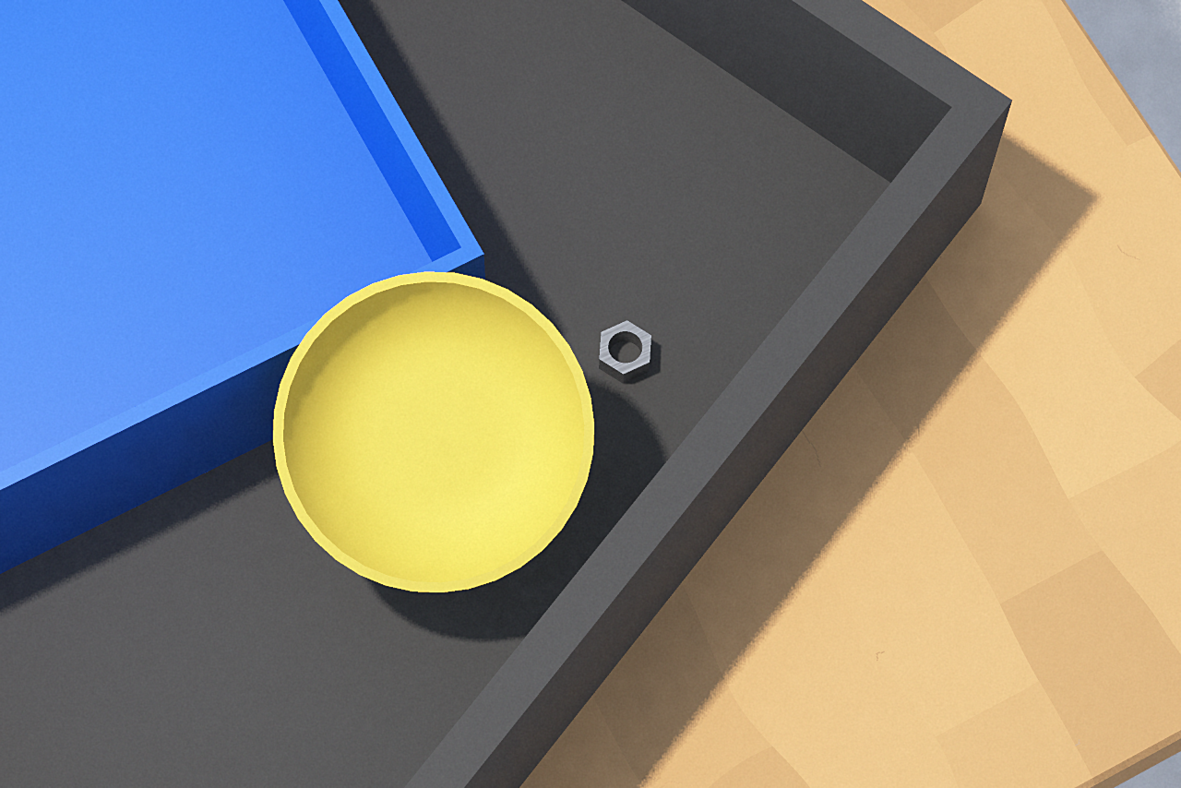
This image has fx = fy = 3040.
Q1. Depth estimate for the spot at (912, 239), please.
A1. 0.929 m

Q2. Guess how far the nut at (619, 336) is from the lens.
A2. 0.972 m

Q3. How far into the scene is the bowl at (434, 432), counting from the camera?
A3. 0.923 m

Q4. what depth is the spot at (772, 433) at
A4. 0.926 m

Q5. What is the depth value of the spot at (3, 615)?
A5. 0.941 m

Q6. Is the camera more than 2 m away from the spot at (1027, 273)?
A6. no

Q7. From this vantage point, how far off is the spot at (91, 156)?
A7. 0.996 m

